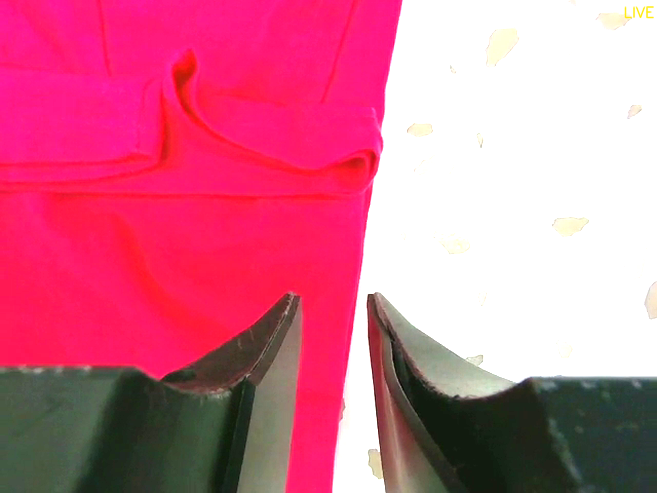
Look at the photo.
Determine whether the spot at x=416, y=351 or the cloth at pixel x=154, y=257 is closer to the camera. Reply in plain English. The spot at x=416, y=351 sits closer.
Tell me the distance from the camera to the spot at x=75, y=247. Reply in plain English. The depth is 208 millimetres.
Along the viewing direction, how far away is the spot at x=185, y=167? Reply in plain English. I'd estimate 198 millimetres.
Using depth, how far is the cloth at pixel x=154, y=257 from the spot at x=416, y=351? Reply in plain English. Roughly 164 millimetres in a straight line.
